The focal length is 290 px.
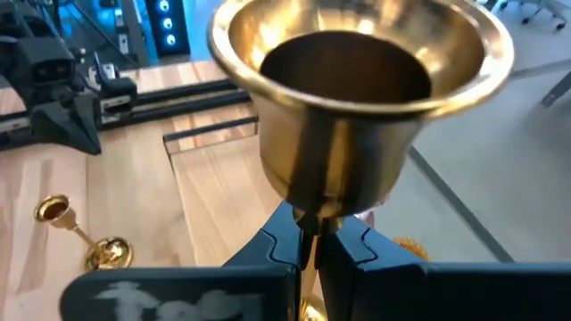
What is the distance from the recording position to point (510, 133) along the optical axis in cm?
199.8

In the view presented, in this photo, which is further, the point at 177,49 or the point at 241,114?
the point at 177,49

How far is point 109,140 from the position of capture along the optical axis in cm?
56.4

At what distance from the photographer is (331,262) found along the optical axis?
7.7 cm

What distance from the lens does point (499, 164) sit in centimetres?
179.7

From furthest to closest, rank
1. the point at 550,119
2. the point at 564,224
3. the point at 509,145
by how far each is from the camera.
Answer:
the point at 550,119
the point at 509,145
the point at 564,224

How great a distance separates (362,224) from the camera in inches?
3.05

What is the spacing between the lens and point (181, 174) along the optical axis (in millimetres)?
360

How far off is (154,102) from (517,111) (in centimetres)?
256.4

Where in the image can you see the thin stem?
(307,222)

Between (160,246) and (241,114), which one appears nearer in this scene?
(160,246)

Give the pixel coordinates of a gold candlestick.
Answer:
(358, 89)

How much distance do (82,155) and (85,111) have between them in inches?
8.34

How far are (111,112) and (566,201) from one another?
90.08 inches

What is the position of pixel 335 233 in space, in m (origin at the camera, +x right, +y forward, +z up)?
(0.013, 0.075, -0.019)

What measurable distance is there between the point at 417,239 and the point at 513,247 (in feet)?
1.66

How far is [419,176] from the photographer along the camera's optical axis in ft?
5.46

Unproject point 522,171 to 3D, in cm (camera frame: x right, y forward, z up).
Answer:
(147.9, 177.8, -7.9)

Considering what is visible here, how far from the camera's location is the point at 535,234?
1507mm
